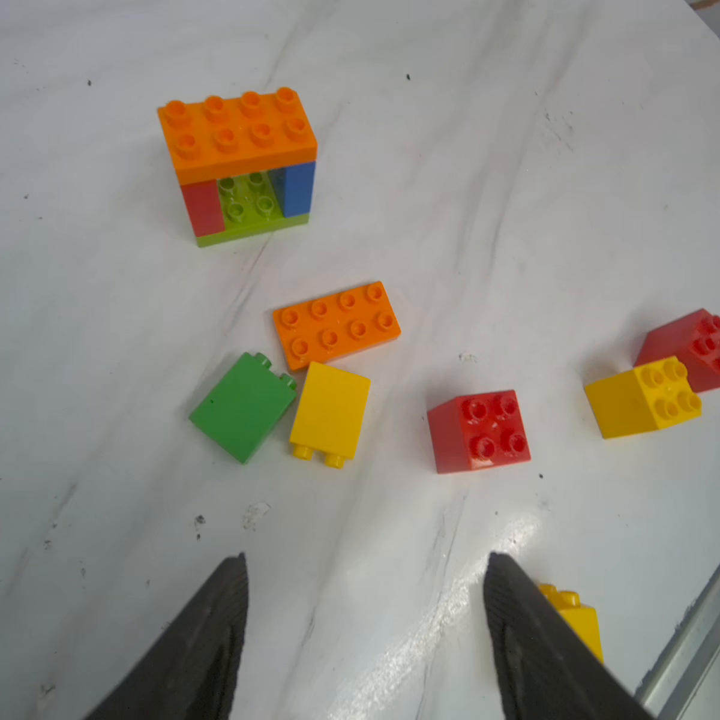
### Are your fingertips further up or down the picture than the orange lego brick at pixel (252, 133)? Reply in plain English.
The fingertips are further down in the picture.

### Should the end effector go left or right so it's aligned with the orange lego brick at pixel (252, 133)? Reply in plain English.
That's left.

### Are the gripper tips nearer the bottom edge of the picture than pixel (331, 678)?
No.

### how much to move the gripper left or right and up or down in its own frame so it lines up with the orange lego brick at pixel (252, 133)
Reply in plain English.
Shift 5.1cm left and 8.8cm up.

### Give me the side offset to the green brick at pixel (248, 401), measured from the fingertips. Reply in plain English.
5.6cm left, approximately.

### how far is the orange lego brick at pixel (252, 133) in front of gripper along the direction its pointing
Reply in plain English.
Roughly 13.4cm.

